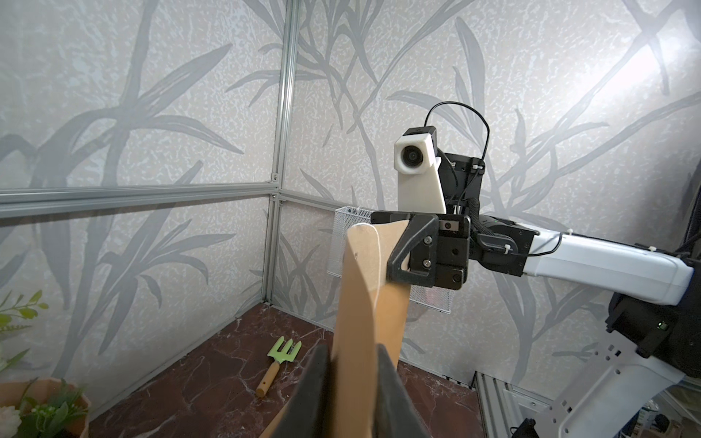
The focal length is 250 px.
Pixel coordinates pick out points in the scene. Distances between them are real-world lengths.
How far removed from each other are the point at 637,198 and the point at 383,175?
0.585 m

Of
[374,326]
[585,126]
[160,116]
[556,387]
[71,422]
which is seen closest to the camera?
[374,326]

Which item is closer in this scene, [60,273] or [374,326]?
[374,326]

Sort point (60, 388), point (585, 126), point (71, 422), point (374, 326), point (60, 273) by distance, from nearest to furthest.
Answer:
1. point (374, 326)
2. point (71, 422)
3. point (60, 388)
4. point (60, 273)
5. point (585, 126)

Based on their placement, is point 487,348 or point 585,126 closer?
point 585,126

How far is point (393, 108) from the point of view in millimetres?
707

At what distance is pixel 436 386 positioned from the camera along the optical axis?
64.3 centimetres

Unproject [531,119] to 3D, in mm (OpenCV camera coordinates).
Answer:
(446, -226, 600)

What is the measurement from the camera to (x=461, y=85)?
0.642 meters

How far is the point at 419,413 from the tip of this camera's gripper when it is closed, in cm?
61.8

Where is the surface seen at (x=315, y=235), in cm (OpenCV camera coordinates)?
(-11.7, 5.6, 84.9)

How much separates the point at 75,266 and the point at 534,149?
97.2cm

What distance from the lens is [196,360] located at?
601mm

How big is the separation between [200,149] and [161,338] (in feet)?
1.428

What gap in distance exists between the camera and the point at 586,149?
570mm

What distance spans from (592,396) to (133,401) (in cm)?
79.1

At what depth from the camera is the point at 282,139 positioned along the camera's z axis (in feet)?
2.681

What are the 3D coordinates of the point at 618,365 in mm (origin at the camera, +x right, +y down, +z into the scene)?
(367, 188, 333)

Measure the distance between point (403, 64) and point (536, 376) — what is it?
88.0 centimetres

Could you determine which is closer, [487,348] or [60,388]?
[60,388]

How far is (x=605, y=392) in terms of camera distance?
1.106ft

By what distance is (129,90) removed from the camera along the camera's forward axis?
0.435m

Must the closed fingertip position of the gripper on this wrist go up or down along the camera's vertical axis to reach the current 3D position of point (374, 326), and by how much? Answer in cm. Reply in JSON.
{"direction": "up", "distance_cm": 1.8}

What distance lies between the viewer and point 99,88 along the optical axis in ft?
1.306

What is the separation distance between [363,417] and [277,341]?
2.380 feet

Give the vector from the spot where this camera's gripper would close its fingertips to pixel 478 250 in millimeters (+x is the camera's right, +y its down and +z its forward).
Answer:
(162, -12, 213)

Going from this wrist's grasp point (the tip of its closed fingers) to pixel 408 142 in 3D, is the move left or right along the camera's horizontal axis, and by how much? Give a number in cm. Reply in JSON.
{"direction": "right", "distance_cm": 5.4}
